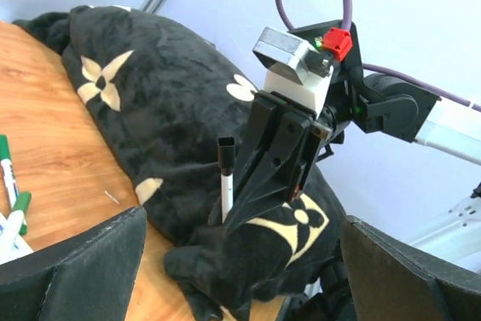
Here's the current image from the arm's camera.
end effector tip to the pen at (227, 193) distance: 13.2 centimeters
